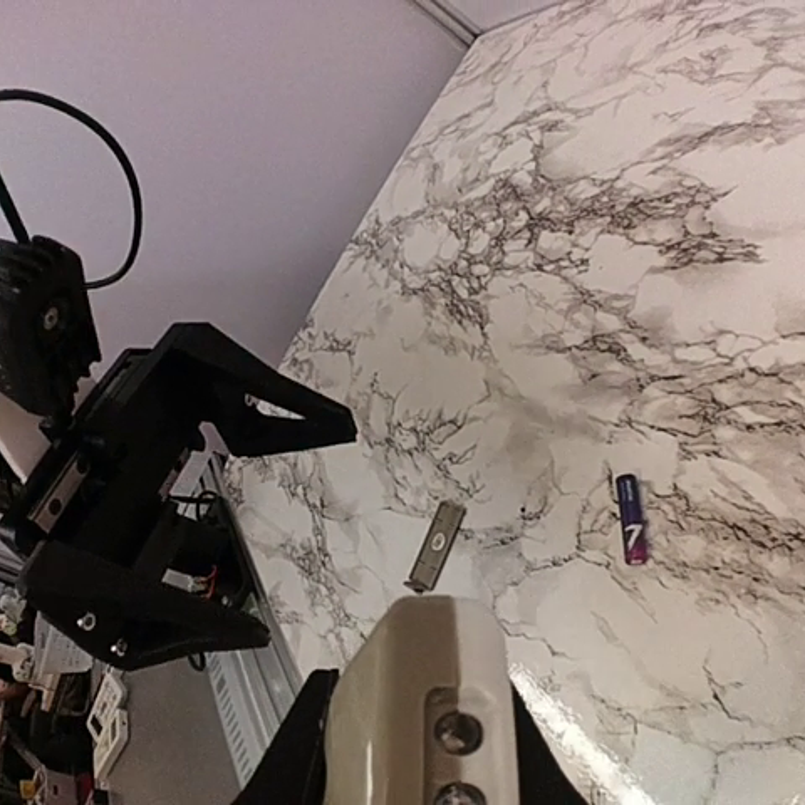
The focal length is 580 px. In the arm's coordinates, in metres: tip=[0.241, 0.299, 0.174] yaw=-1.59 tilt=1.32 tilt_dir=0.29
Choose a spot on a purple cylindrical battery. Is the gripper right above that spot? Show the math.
Purple cylindrical battery: at (628, 490)
Where the gripper would land: (723, 712)
Gap right in the picture ≈ -0.016 m
Gap up in the picture ≈ 0.110 m
Picture right, in the arm's axes = (cos(yaw), sin(yaw)) = (cos(-1.59), sin(-1.59)) = (-0.019, -1.000)
Picture up, in the arm's axes = (-sin(yaw), cos(yaw)) = (1.000, -0.019)
Move = gap right · picture right + gap up · picture up = -0.016 · (-0.019, -1.000) + 0.110 · (1.000, -0.019) = (0.110, 0.014) m
Goal = tip + move = (0.241, 0.299) + (0.110, 0.014) = (0.351, 0.313) m
Length of the move = √(0.110² + 0.014²) = 0.111 m
Lined up (within 0.02 m)? 0.111 ≥ 0.02, so no
